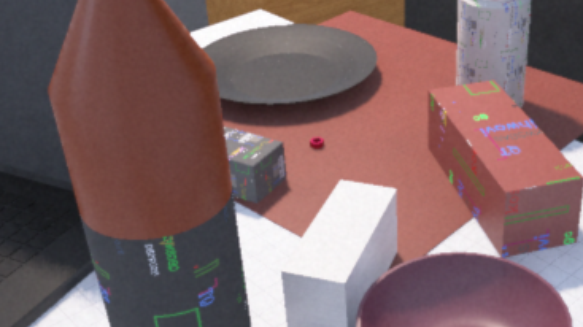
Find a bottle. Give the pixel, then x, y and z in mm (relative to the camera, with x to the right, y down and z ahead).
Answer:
[154, 191], at (-72, 15, 452)

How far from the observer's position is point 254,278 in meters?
0.674

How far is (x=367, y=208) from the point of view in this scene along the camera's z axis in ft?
2.073

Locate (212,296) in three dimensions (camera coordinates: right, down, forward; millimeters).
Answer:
(-46, 79, 502)

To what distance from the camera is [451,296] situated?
0.613 metres

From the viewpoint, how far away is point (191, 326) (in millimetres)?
504

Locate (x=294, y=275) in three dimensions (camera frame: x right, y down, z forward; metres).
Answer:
(0.003, 0.077, 0.575)

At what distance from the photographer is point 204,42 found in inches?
43.04

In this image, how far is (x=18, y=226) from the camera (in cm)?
74.5

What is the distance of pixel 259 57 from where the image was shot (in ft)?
3.367

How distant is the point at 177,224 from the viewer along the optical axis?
467mm
